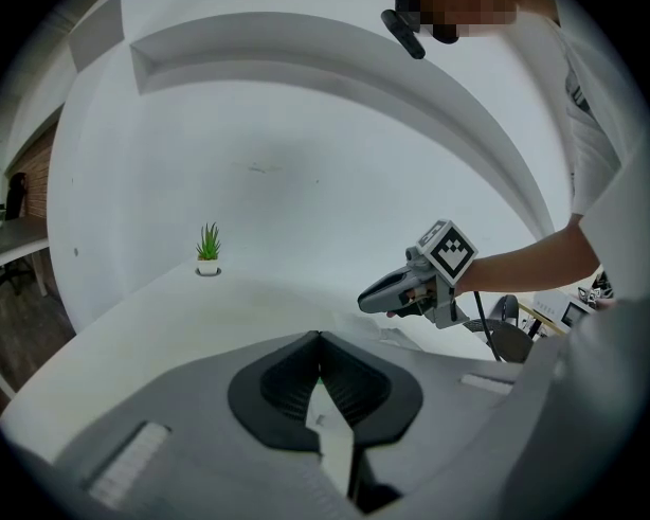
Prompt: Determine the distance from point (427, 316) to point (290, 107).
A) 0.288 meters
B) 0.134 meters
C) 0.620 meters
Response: C

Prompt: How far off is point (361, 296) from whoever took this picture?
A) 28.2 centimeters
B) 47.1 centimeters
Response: A

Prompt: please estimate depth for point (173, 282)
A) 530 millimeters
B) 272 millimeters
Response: B

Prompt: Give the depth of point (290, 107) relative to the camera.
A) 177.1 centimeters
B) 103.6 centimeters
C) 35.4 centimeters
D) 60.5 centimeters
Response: C

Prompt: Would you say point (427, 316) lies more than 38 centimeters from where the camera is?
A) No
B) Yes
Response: A

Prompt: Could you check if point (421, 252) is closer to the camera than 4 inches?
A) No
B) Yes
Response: A

